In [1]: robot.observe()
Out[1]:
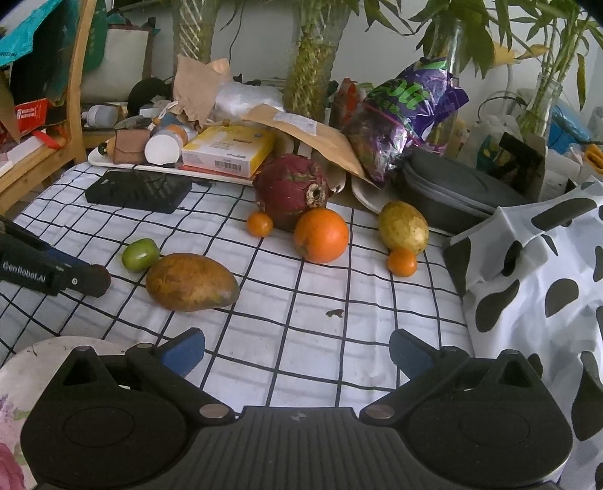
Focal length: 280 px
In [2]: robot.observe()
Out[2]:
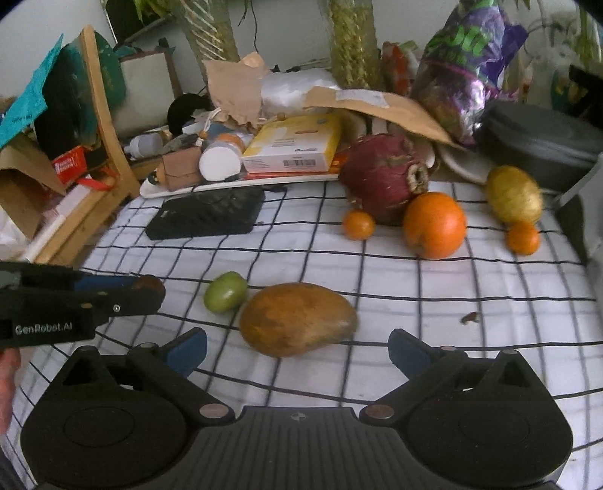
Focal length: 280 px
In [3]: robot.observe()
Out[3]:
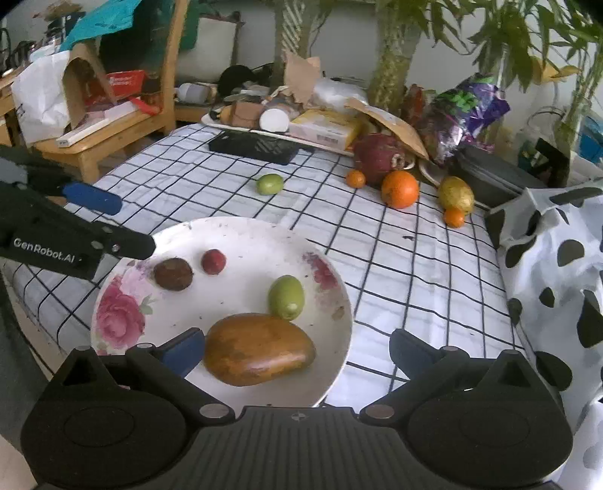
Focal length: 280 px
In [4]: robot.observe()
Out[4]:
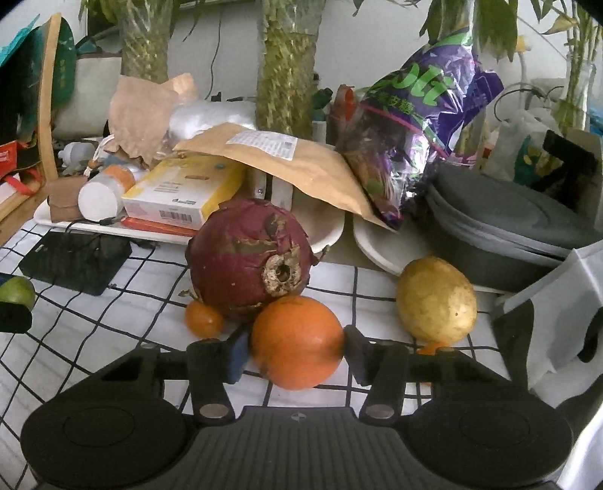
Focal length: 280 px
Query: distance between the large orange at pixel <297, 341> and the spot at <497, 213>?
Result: 0.177 metres
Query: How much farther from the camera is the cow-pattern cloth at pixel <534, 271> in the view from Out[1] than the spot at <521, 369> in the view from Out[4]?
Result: 0.054 metres
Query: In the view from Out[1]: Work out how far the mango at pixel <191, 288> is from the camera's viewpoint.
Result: 0.198 metres
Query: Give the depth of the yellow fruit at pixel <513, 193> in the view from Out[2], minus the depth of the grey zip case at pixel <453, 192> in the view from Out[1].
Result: -0.101 metres
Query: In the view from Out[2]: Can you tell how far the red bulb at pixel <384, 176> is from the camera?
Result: 0.201 metres
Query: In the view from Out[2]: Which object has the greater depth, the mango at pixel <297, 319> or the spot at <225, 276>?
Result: The spot at <225, 276>
